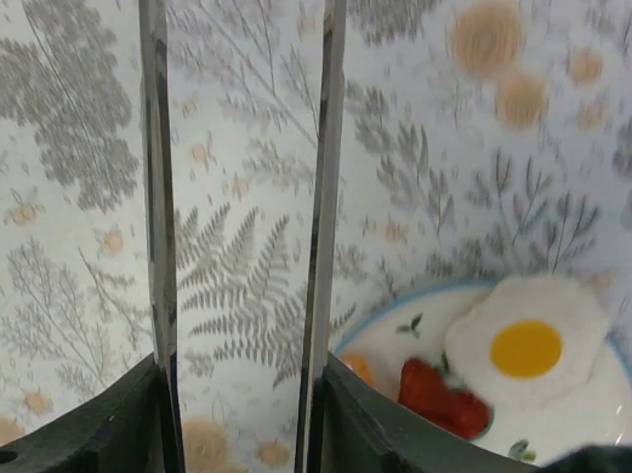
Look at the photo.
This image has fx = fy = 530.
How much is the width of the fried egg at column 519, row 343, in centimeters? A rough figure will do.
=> Looks like 9 cm.
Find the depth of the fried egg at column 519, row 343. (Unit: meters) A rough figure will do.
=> 0.31 m, roughly.
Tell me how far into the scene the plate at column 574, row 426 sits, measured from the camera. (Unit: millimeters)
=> Somewhere near 334 mm.
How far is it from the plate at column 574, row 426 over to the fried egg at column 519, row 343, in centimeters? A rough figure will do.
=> Roughly 8 cm in a straight line.
